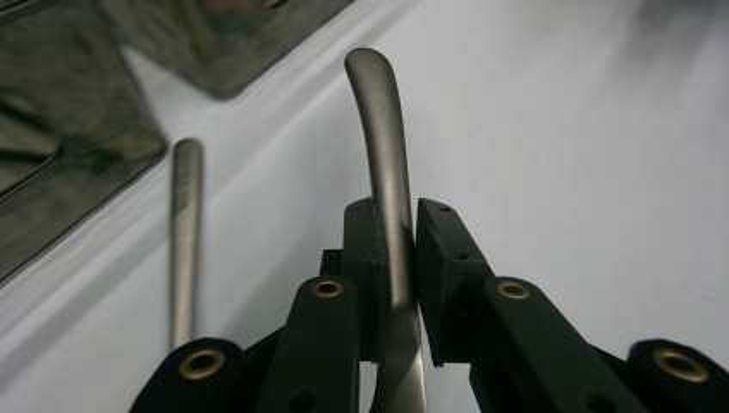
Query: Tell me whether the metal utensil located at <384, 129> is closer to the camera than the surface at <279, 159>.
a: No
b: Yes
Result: b
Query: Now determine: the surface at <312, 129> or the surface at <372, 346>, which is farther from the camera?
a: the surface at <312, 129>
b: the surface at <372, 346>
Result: a
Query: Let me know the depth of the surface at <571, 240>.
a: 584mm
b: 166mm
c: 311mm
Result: b
